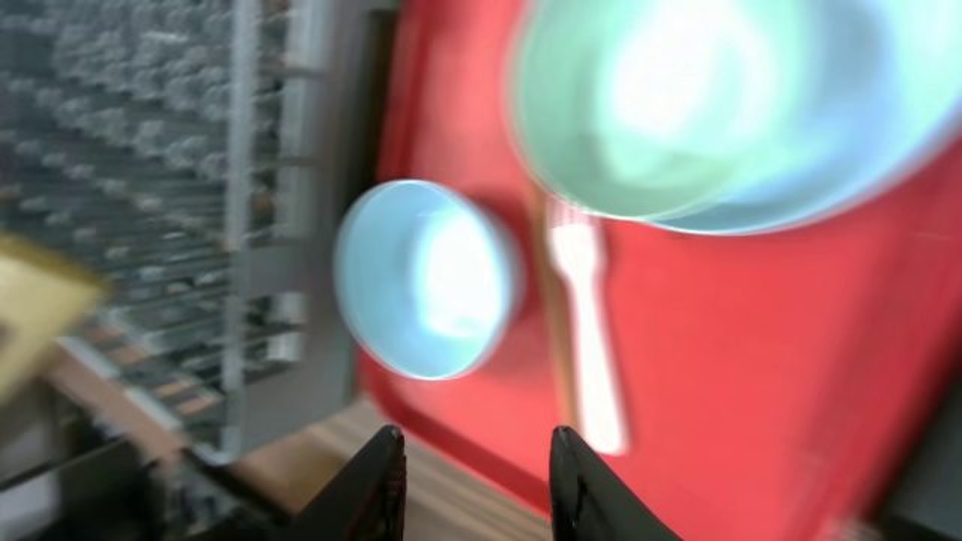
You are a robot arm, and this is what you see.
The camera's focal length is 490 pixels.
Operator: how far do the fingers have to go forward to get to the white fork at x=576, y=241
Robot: 18.1 cm
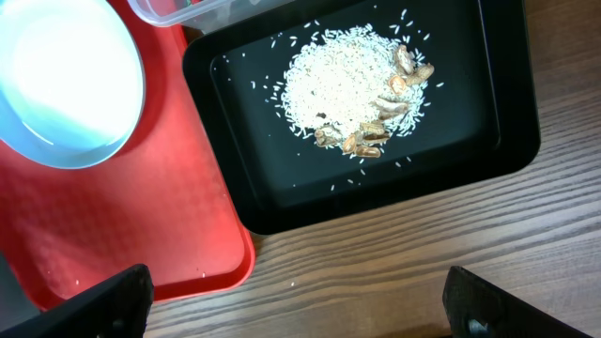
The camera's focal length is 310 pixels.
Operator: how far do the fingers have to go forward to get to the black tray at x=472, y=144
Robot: 20.2 cm
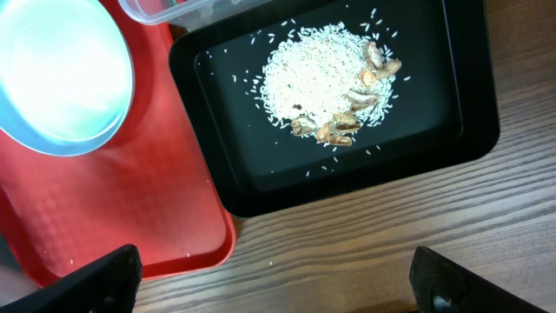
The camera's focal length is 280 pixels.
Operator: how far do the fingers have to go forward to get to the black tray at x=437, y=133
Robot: 20.2 cm
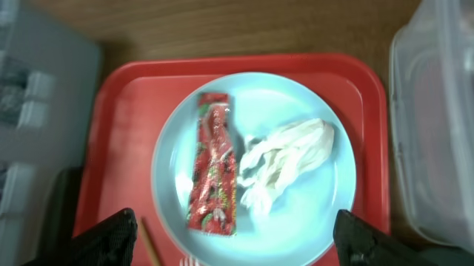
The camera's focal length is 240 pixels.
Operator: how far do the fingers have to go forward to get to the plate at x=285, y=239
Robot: 8.4 cm
